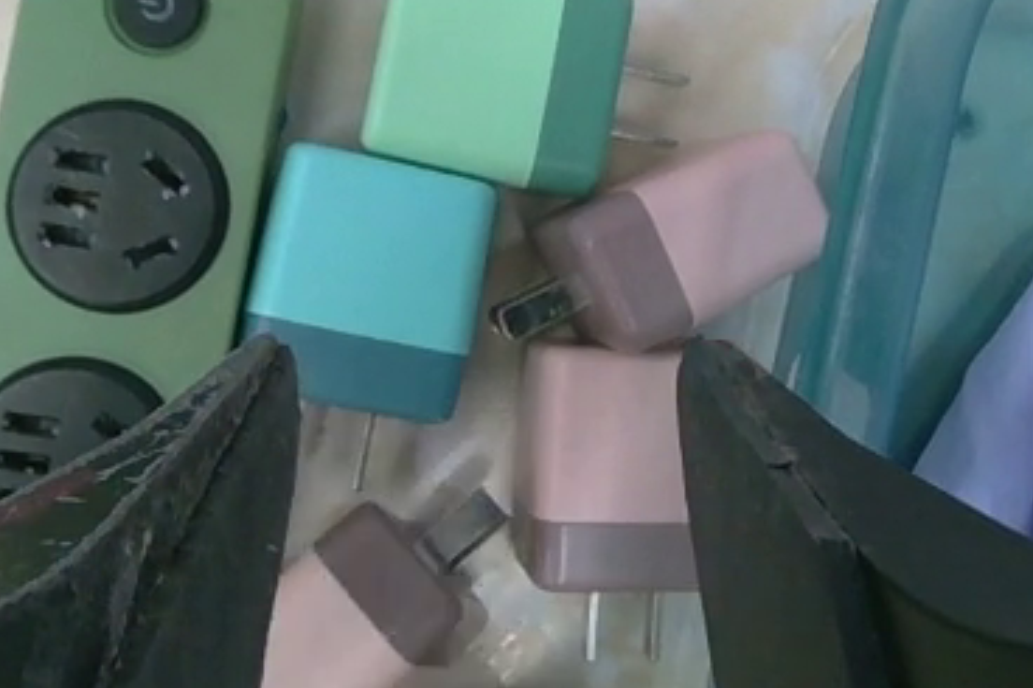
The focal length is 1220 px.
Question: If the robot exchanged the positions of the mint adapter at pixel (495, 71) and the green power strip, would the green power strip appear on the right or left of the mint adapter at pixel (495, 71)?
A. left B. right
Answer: B

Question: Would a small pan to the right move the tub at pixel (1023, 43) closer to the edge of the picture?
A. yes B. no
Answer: B

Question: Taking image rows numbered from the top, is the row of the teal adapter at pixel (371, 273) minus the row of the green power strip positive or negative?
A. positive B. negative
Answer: A

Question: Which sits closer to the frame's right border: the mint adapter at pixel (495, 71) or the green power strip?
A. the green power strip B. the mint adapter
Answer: B

